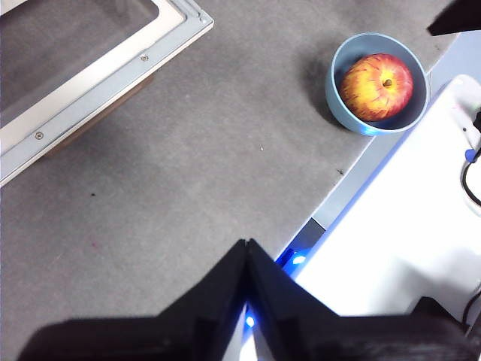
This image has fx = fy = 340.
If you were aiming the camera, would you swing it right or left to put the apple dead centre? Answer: right
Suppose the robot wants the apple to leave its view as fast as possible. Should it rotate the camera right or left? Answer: left
